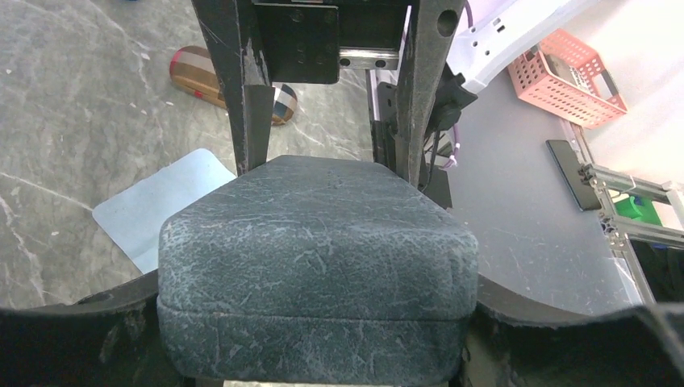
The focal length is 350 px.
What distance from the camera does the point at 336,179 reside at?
12.6 cm

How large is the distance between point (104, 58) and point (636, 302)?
0.921 metres

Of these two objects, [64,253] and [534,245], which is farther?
[534,245]

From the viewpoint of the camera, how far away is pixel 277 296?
70 millimetres

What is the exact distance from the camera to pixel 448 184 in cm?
55.5

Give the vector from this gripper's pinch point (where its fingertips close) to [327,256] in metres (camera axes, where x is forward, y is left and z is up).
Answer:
(-0.080, -0.003, 0.005)

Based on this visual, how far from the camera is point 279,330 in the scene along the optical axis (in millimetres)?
71

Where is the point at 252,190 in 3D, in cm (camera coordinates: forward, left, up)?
(10.0, 2.5, 0.1)

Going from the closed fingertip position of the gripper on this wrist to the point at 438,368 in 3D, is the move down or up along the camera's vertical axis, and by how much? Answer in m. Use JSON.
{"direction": "down", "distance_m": 0.019}

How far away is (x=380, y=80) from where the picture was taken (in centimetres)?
59.2

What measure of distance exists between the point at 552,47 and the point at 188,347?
1.040 m

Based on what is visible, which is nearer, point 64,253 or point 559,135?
point 64,253

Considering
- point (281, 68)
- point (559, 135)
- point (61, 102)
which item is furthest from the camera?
point (559, 135)

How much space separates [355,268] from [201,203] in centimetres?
4.0

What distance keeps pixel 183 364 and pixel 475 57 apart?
1.392ft

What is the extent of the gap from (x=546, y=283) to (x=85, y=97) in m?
0.681

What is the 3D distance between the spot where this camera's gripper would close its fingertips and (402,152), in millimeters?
49

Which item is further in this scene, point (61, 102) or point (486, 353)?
point (61, 102)

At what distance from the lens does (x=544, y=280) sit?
552 mm

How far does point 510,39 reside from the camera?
0.375m

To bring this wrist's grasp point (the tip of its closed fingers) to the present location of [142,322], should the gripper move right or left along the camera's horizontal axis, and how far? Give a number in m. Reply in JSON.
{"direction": "left", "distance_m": 0.033}

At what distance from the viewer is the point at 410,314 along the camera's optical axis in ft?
0.233

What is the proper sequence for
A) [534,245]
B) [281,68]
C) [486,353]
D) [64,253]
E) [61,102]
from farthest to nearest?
[534,245]
[61,102]
[64,253]
[281,68]
[486,353]

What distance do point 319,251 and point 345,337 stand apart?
0.74 inches

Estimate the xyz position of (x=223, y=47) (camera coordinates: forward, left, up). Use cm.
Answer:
(13.7, 4.6, 5.9)

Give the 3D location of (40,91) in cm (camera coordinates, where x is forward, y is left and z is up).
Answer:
(36.8, 32.1, 11.1)

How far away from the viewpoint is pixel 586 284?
1.938 feet
